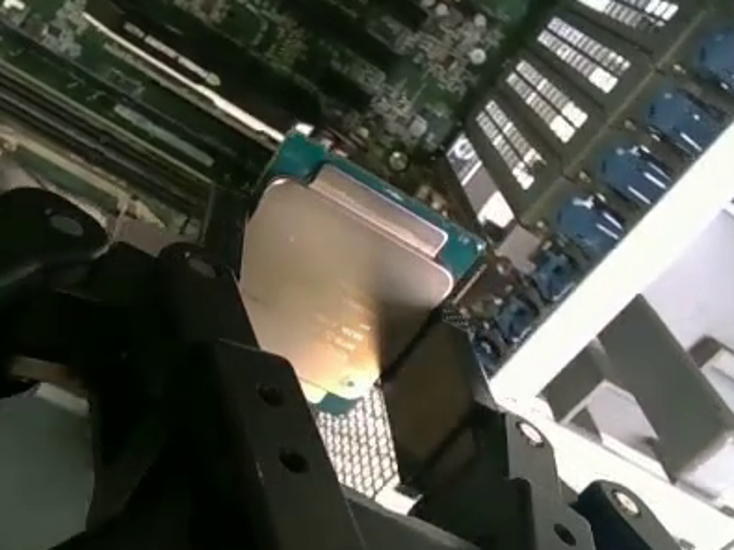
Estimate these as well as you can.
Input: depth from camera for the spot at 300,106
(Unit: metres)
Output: About 0.336 metres
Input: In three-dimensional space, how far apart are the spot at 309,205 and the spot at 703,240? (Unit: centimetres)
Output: About 33.2 centimetres
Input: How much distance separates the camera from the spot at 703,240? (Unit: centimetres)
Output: About 40.9 centimetres
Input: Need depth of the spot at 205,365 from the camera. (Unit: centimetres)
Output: About 8.7 centimetres
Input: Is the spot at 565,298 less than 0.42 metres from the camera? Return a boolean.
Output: True
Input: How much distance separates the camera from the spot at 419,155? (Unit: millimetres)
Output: About 355 millimetres
